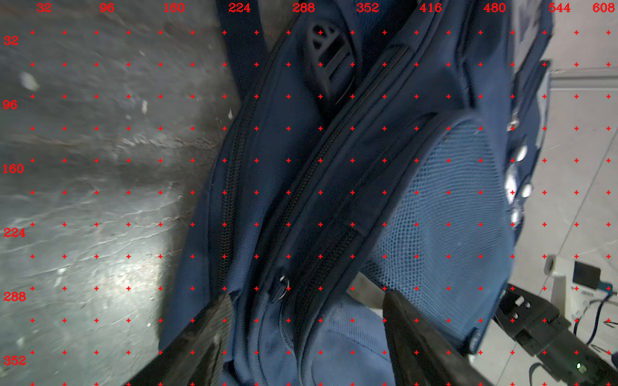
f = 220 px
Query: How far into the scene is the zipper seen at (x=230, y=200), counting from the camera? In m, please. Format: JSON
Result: {"value_m": 0.103}
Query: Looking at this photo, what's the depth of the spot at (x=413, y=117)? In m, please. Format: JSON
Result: {"value_m": 0.110}
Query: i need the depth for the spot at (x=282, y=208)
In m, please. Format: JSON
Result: {"value_m": 0.105}
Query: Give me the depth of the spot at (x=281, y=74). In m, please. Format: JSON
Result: {"value_m": 0.106}
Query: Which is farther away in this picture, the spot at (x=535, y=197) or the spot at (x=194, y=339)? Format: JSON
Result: {"value": "spot at (x=535, y=197)"}
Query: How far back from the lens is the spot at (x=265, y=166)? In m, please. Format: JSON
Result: {"value_m": 0.103}
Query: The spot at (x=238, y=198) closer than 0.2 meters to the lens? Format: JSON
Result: {"value": true}
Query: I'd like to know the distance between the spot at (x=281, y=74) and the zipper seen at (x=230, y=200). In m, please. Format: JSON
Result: {"value_m": 0.062}
